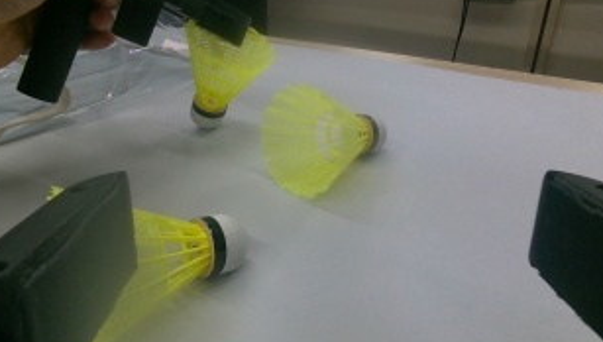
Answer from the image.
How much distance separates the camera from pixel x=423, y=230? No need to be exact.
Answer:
roughly 9 inches
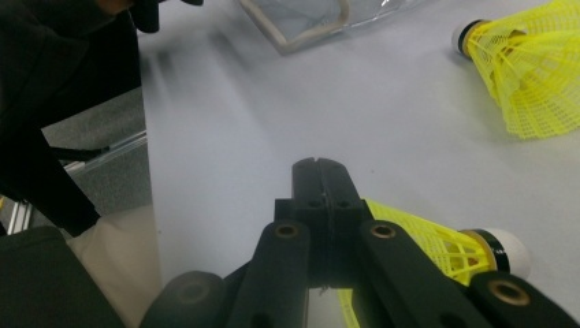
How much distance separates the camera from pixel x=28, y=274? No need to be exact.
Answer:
roughly 10 inches
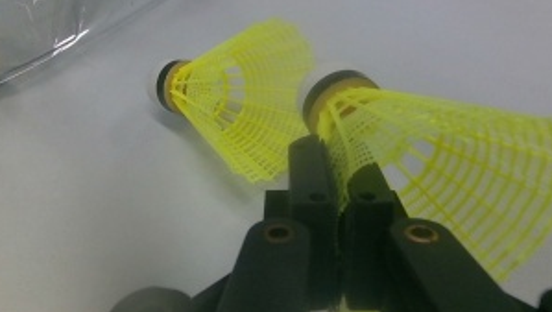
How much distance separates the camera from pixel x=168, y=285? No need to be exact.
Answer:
roughly 6 inches
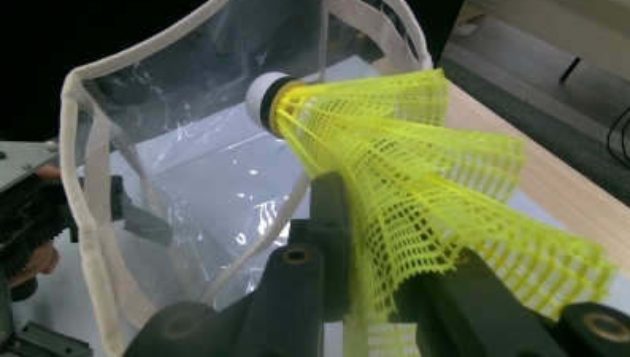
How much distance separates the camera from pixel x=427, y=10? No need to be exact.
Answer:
roughly 45 inches
